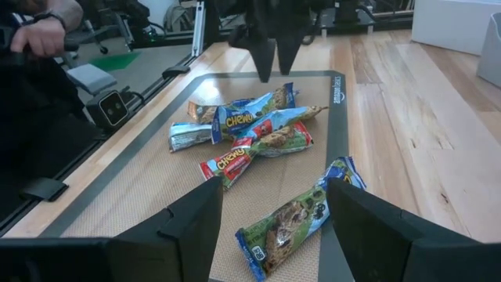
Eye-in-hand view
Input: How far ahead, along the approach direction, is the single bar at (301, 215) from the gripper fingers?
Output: Roughly 7.4 centimetres.
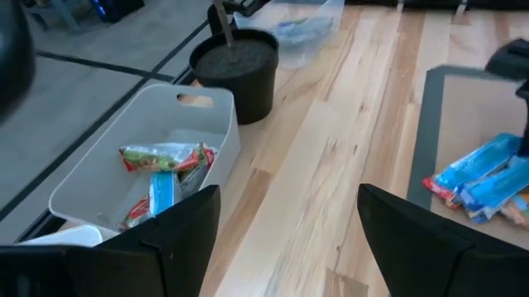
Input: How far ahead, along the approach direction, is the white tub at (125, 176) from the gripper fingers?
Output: Roughly 21.7 centimetres.
